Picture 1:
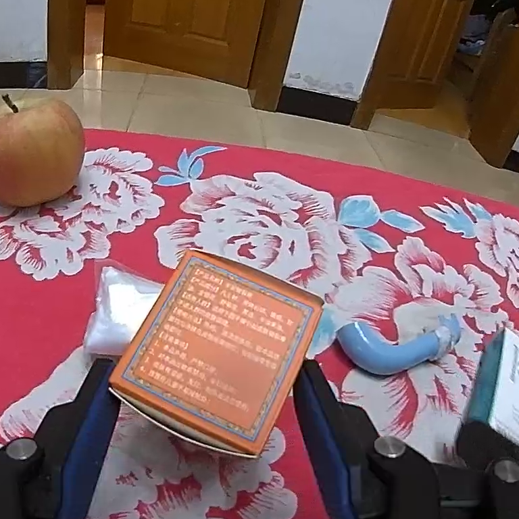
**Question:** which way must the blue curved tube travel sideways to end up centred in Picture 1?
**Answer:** Left.

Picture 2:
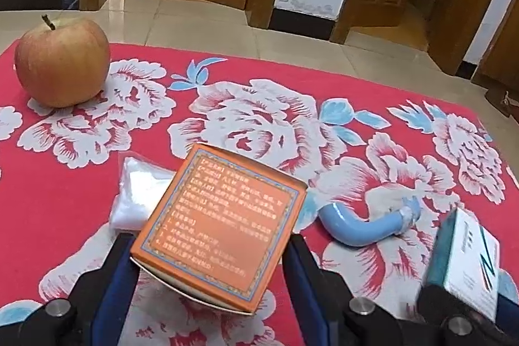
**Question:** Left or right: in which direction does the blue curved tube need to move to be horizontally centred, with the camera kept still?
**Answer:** Left.

